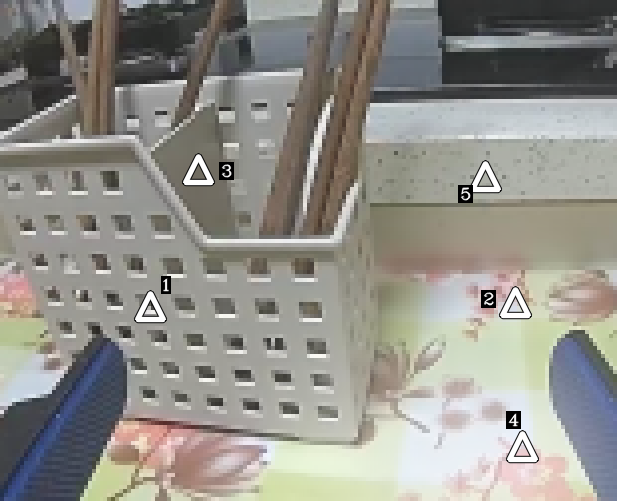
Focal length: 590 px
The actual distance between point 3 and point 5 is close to 153 mm.
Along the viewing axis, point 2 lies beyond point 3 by 76 mm.
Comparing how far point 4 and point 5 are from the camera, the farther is point 5.
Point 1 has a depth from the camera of 236 mm.
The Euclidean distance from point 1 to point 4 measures 169 mm.
